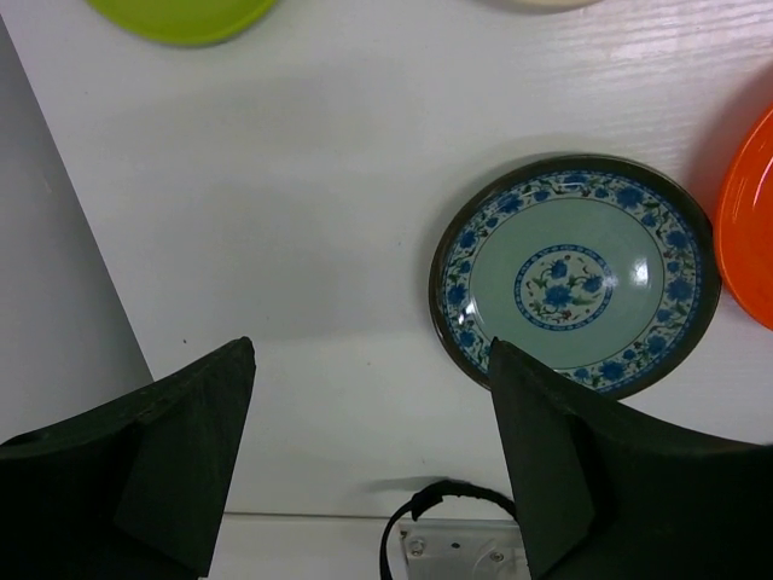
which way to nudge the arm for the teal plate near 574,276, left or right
Right

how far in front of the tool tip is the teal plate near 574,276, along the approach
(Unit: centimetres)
Approx. 9.2 centimetres

